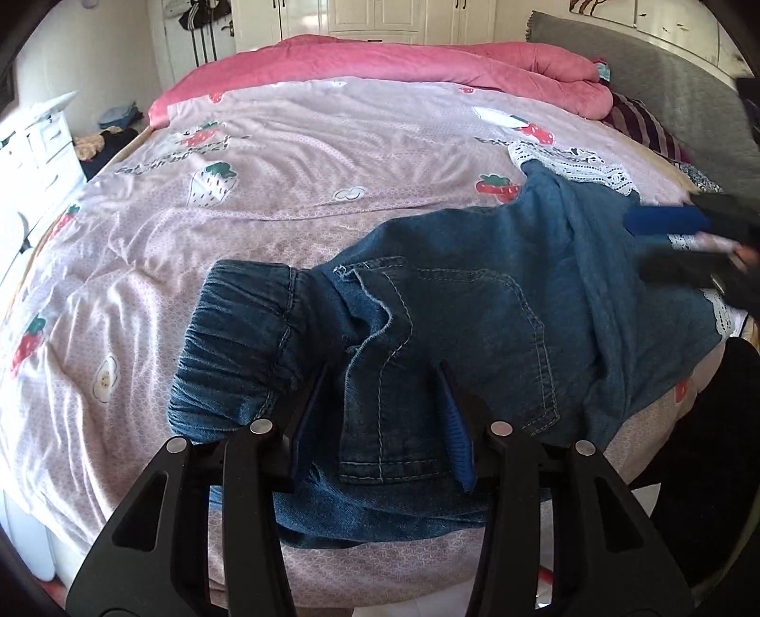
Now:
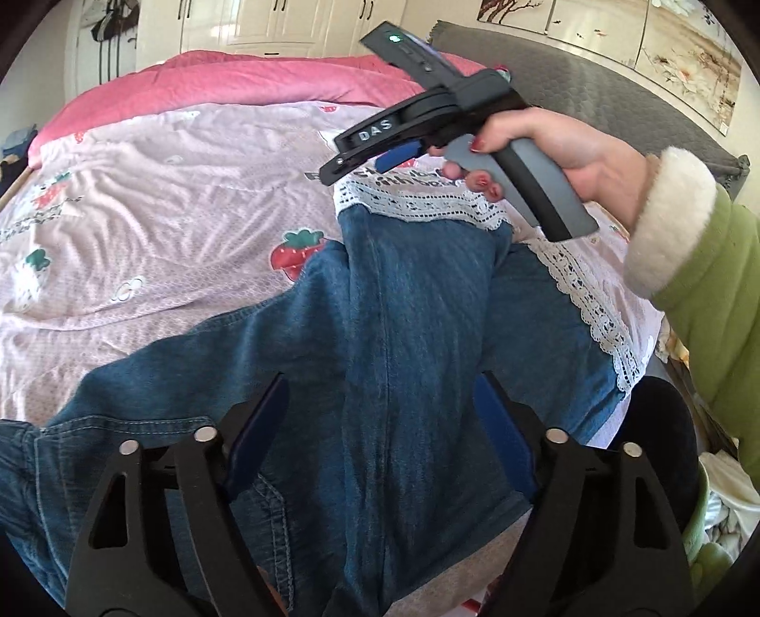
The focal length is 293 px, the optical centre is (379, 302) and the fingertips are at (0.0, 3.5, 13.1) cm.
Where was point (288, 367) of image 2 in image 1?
[532, 246]
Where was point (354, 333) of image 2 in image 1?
[578, 226]
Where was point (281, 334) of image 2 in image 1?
[525, 223]
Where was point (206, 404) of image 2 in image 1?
[484, 261]
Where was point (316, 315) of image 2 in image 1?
[540, 217]
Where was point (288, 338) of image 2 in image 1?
[529, 226]
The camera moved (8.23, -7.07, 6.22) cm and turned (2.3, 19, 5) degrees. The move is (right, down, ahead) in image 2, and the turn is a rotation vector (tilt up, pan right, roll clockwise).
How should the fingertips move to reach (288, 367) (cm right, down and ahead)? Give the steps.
Same point in image 1: (532, 246)
Lens distortion: too large to triangulate
Depth by eye ≈ 13.8 cm
Right of the camera ≈ -4.5 cm
Down from the camera ≈ 3.2 cm
From the fingertips = (right, down, depth) - fingertips = (-4.5, 3.2, 13.8) - (0.0, 3.5, 13.1) = (-4.5, -0.3, 0.7) cm
Would the fingertips close on that exact spot? maybe
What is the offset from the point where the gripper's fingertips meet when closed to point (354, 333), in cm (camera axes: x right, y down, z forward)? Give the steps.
Same point in image 1: (578, 226)
Lens distortion: too large to triangulate
Depth by eye ≈ 15.2 cm
Right of the camera = (x - centre x) * depth / focal length = (354 - 379) * 15.2 / 293 = -1.3 cm
Down from the camera = (y - centre y) * depth / focal length = (333 - 302) * 15.2 / 293 = 1.6 cm
From the fingertips = (right, down, depth) - fingertips = (-1.3, 1.6, 15.2) - (0.0, 3.5, 13.1) = (-1.3, -1.9, 2.1) cm
Would the fingertips close on that exact spot? no
